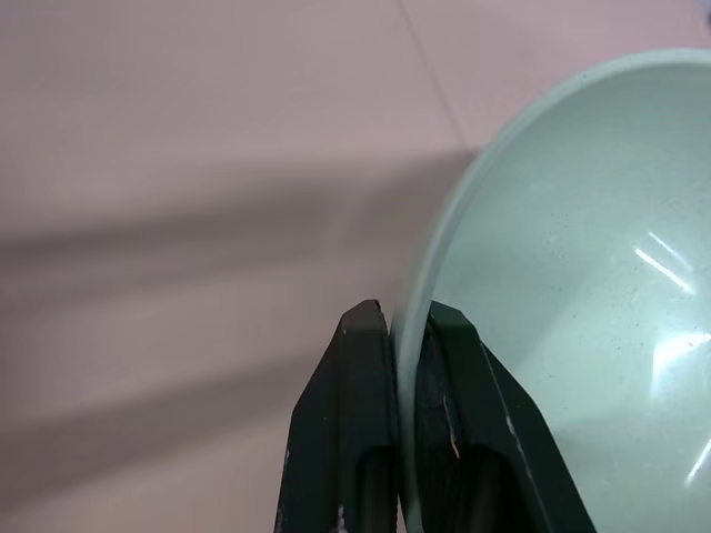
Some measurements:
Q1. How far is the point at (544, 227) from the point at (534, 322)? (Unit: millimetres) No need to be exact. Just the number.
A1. 27

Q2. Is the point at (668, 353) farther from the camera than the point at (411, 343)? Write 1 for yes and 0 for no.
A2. 1

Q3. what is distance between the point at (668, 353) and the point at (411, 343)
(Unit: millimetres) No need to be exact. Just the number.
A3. 108

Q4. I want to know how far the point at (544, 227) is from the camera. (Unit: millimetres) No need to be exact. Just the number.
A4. 116

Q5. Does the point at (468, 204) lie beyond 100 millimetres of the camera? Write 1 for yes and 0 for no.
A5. 0

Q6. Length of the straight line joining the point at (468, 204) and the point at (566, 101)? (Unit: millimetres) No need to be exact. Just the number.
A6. 28

